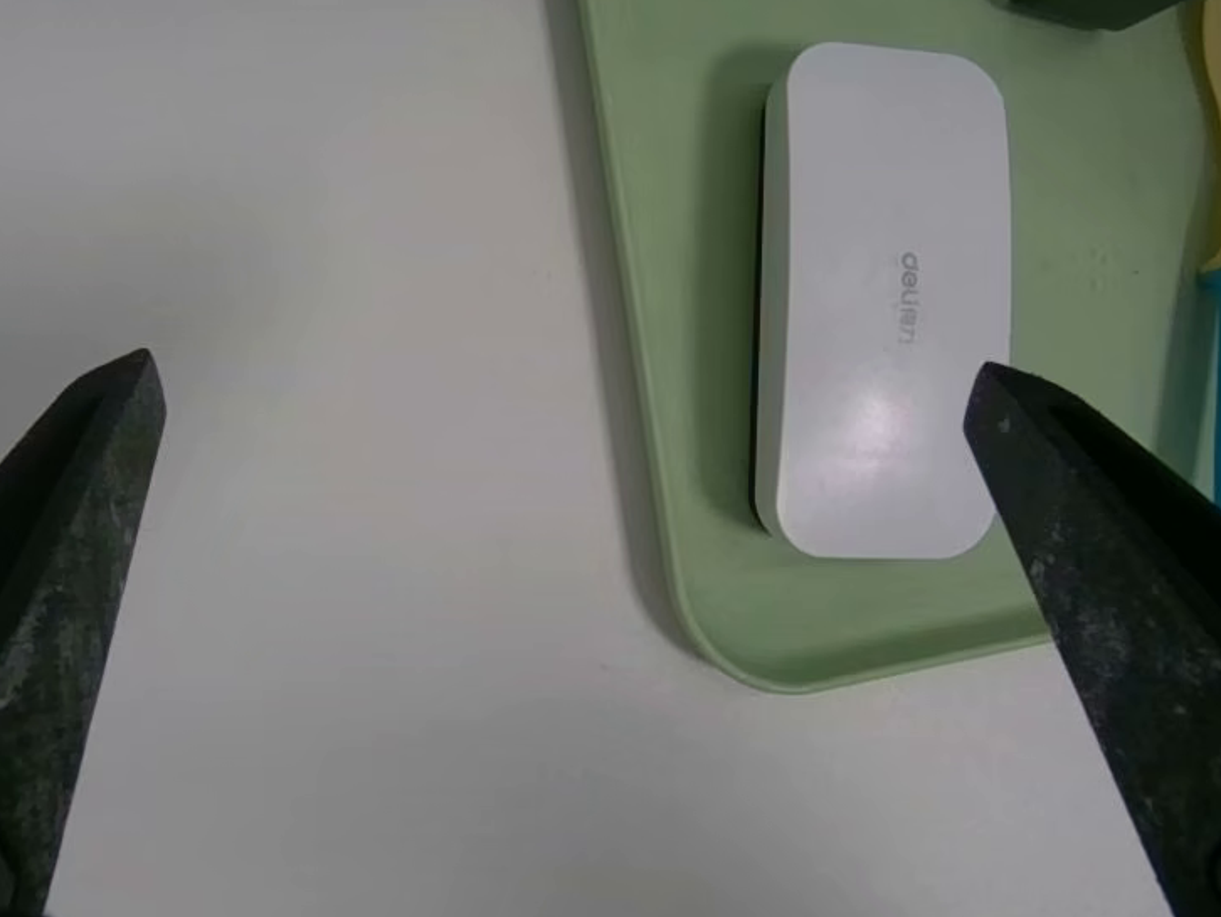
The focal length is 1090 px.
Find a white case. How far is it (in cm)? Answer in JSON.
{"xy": [882, 300], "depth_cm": 26.4}
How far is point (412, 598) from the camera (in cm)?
28.0
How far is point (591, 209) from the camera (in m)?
0.289
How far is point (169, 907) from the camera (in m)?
0.269
